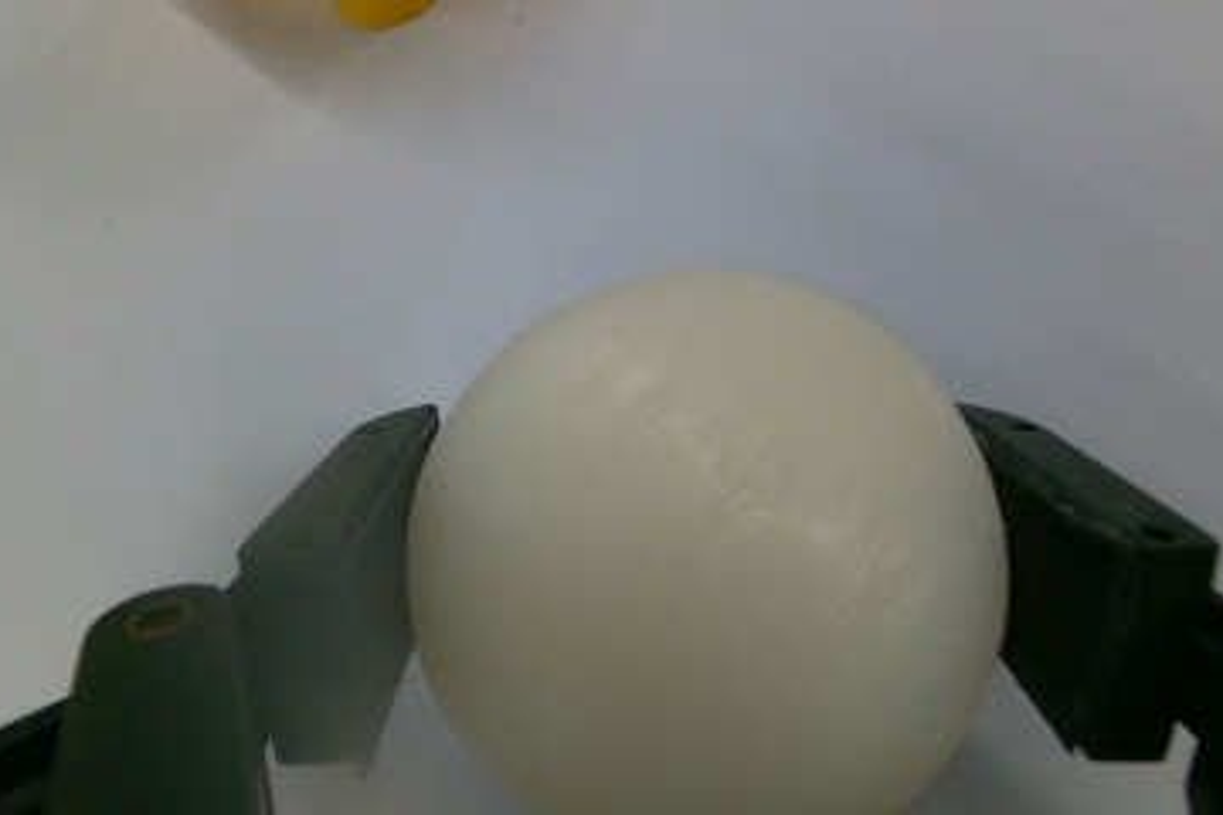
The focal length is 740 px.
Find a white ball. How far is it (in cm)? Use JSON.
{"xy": [708, 545], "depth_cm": 6.5}
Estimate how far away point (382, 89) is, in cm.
16.9
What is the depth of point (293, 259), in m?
0.156
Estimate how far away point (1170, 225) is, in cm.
13.6
